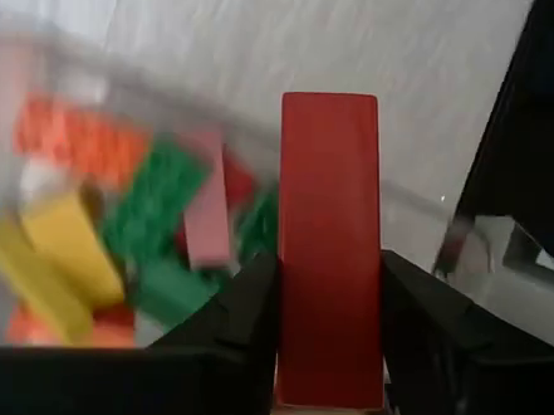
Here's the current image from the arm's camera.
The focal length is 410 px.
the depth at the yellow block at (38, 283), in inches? 8.2
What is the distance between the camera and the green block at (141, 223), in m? 0.205
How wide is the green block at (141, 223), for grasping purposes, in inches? 1.2
